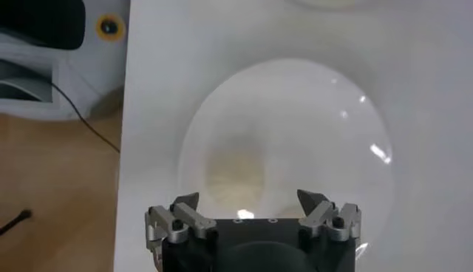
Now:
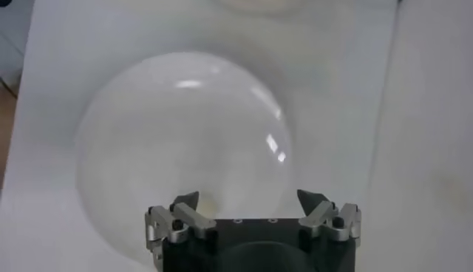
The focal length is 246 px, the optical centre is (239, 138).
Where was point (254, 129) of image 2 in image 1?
[349, 130]
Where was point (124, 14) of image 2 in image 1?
[207, 31]
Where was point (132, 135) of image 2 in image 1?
[228, 151]
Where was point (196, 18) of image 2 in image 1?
[275, 23]
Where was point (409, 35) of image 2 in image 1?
out of view
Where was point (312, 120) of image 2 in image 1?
[408, 113]
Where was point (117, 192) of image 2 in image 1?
[219, 211]
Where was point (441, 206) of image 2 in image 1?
out of view
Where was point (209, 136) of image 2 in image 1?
[303, 143]
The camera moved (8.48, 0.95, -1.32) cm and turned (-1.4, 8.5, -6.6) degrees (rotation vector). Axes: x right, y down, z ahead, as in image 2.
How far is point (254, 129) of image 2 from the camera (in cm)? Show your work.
In image 1: (349, 130)
Lens distortion: small
Without the rotation = (349, 130) rotated by (1.4, -8.5, 6.6) degrees = (308, 135)
Parallax in x = 308 - 254 = 54 px
Pixels from centre = 308 - 239 = 69 px
Depth = (focal length * move right - pixels from centre * move ahead) / parallax = (246 * 8.48 - 69 * (-1.32)) / 54 = (2086.08 - (-91.08)) / 54 = 2177.16 / 54 = 40.3 cm
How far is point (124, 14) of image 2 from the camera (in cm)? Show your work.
In image 1: (207, 31)
Lens distortion: small
Without the rotation = (207, 31) rotated by (1.4, -8.5, 6.6) degrees = (182, 15)
Parallax in x = 182 - 124 = 58 px
Pixels from centre = 182 - 239 = -57 px
Depth = (focal length * move right - pixels from centre * move ahead) / parallax = (246 * 8.48 - (-57) * (-1.32)) / 58 = (2086.08 - 75.24) / 58 = 2010.84 / 58 = 34.7 cm
